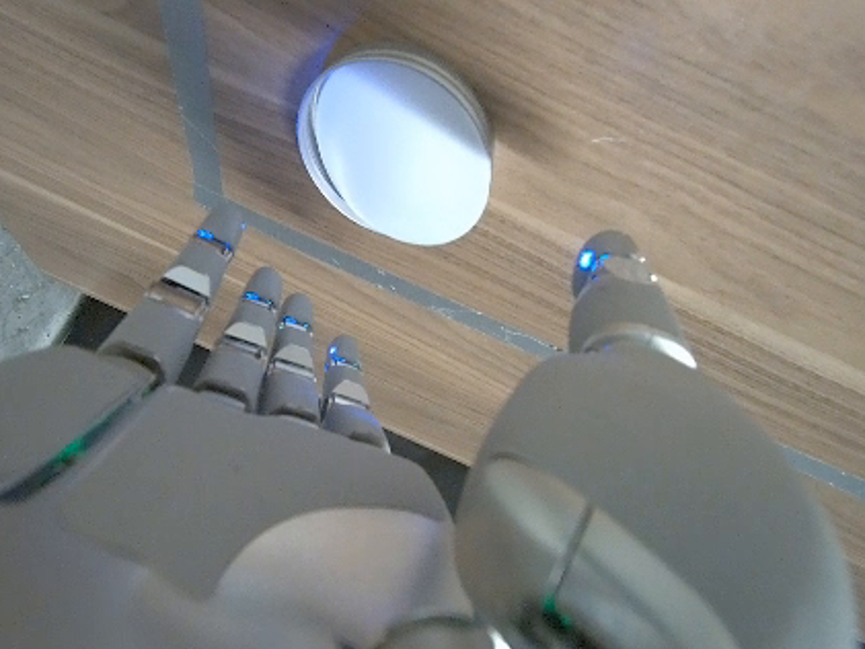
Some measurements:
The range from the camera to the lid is 18 cm.
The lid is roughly 8 cm across.
